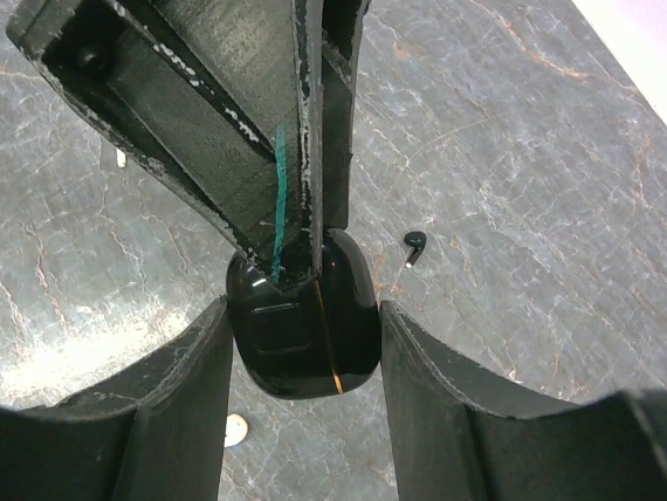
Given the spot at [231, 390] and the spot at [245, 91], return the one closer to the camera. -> spot at [245, 91]
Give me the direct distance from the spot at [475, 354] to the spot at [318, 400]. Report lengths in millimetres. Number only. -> 133
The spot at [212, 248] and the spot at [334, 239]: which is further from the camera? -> spot at [212, 248]
